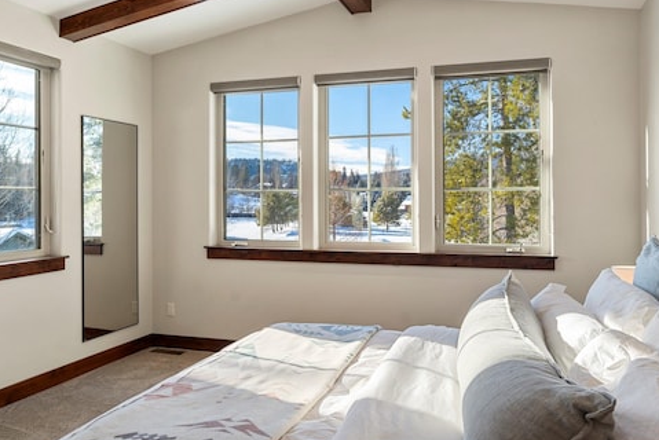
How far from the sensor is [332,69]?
153 inches

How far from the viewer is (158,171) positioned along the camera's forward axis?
4.44 metres

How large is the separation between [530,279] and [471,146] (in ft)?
3.37

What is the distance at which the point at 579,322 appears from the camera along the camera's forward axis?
1615 mm

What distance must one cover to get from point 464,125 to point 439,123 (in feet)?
0.59

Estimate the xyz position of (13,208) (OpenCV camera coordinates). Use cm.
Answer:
(-208, -8, 339)

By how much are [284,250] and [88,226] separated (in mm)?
1468

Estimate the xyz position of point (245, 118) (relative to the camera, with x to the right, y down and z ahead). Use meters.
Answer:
(-0.71, -0.86, 4.28)

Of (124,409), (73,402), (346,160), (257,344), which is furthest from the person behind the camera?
(346,160)

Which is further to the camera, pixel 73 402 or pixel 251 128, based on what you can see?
pixel 251 128

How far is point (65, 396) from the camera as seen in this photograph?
3.37 meters

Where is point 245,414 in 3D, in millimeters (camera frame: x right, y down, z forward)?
(-259, 604, 1610)

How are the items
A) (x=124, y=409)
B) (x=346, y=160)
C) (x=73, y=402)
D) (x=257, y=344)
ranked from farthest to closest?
1. (x=346, y=160)
2. (x=73, y=402)
3. (x=257, y=344)
4. (x=124, y=409)

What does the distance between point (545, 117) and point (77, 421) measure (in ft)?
11.6

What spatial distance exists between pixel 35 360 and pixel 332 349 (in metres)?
2.30

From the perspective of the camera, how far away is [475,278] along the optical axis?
353 centimetres

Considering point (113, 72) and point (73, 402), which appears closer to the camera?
point (73, 402)

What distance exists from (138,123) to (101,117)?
0.40 metres

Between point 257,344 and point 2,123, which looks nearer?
point 257,344

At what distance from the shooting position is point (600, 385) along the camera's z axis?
1215 mm

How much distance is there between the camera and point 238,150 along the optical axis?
14.2ft

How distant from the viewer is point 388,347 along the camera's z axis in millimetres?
2320

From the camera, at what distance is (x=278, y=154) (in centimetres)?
416
